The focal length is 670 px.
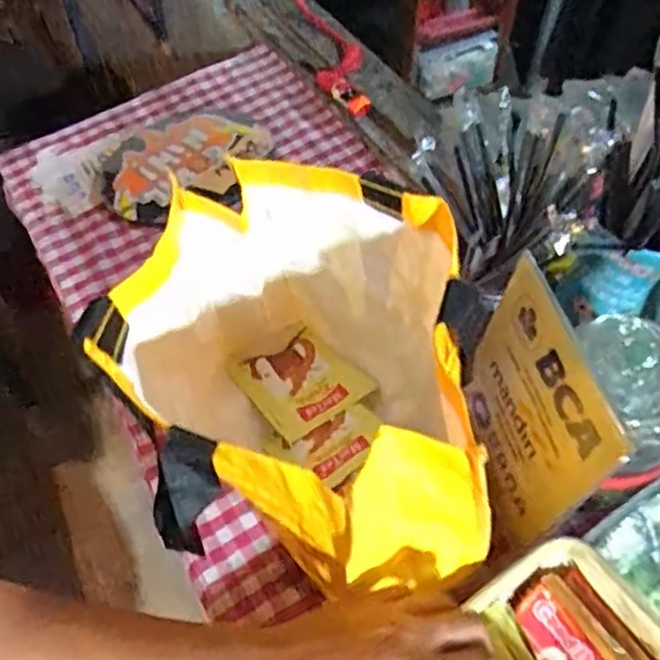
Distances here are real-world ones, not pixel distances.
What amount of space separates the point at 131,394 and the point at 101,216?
427 mm

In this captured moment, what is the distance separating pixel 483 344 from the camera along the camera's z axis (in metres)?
0.521

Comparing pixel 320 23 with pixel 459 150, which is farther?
pixel 320 23

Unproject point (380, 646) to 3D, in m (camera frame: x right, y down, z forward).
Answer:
(0.025, 0.154, 0.328)

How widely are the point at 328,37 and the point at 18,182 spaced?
436mm

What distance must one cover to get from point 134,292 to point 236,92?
1.855 feet

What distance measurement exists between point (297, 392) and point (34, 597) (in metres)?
0.294

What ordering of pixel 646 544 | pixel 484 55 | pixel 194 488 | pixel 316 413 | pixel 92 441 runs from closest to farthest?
pixel 194 488 < pixel 646 544 < pixel 316 413 < pixel 92 441 < pixel 484 55

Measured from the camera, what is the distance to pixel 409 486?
370 mm

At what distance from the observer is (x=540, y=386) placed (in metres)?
0.460

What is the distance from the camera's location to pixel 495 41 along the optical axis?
7.384 ft

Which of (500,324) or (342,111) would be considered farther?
(342,111)

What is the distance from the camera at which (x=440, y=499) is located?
382 millimetres

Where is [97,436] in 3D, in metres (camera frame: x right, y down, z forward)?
(-0.527, 0.242, 1.527)

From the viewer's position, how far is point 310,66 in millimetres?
900

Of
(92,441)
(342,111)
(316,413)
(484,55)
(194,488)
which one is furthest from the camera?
(484,55)

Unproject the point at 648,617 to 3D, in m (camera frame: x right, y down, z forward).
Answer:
(0.202, 0.182, 0.428)

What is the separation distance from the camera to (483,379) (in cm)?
53.8

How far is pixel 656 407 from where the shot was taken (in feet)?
1.539

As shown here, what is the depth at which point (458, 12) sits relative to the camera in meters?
2.221

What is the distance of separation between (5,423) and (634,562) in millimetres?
1439

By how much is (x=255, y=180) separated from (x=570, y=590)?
0.346 meters

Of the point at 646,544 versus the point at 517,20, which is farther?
the point at 517,20
